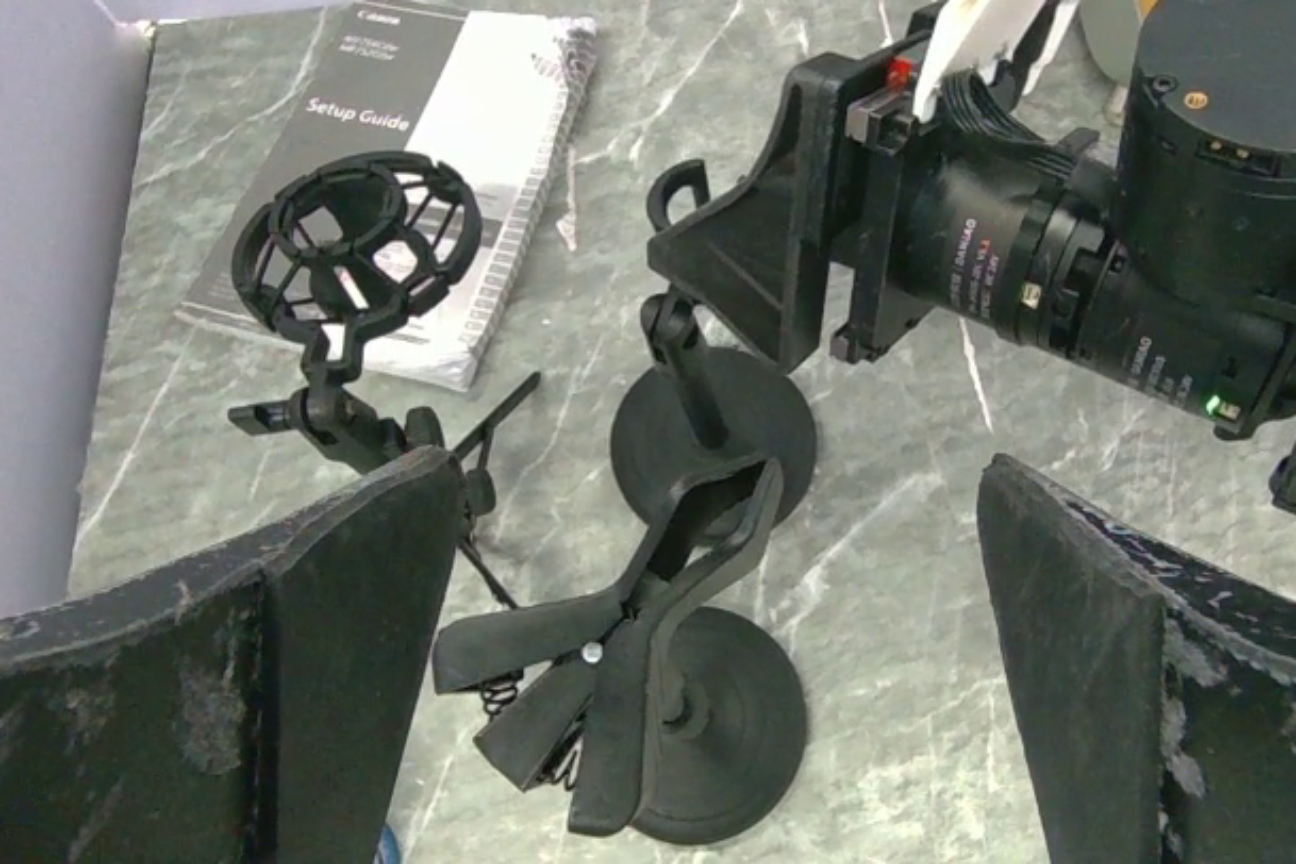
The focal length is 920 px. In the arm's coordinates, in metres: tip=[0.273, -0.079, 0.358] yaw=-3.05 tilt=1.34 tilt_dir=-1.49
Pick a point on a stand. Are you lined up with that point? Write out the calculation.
Stand: pixel (692, 741)
Spot straight below the gripper: (722, 694)
Offset right in the image ≈ -0.014 m
Offset up in the image ≈ -0.022 m
Image right, in the arm's axes = (cos(yaw), sin(yaw)) = (cos(-3.05), sin(-3.05)) = (-0.996, -0.091)
Image up, in the arm's axes = (-sin(yaw), cos(yaw)) = (0.091, -0.996)
Move = offset right × image right + offset up × image up = -0.014 × (-0.996, -0.091) + (-0.022) × (0.091, -0.996) = (0.012, 0.023) m
New position = tip + move = (0.273, -0.079) + (0.012, 0.023) = (0.285, -0.056) m
Distance to move = √(0.012² + 0.023²) = 0.026 m
Lined up (within 0.02 m)? 0.026 ≥ 0.02, so no
